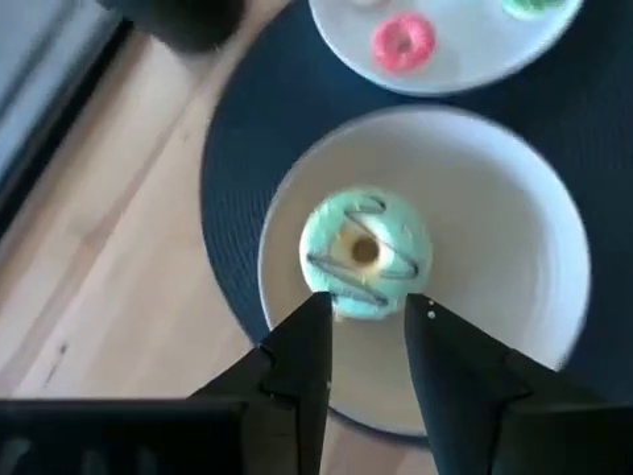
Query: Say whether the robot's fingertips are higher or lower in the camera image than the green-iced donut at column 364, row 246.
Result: Lower.
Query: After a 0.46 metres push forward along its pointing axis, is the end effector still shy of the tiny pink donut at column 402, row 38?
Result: No.
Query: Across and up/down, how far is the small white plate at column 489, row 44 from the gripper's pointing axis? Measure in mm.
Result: Right: 98 millimetres, then up: 84 millimetres.
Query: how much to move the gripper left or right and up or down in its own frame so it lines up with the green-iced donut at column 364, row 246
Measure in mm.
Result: Right: 6 millimetres, then down: 37 millimetres.
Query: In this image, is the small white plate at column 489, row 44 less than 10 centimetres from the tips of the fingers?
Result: No.
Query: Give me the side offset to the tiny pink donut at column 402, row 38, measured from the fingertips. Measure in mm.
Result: Right: 36 millimetres.
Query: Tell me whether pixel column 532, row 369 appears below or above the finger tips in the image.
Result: Below.
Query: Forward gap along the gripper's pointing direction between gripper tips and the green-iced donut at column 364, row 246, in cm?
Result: 15.0 centimetres.
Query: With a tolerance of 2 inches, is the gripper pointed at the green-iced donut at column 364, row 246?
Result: Yes.
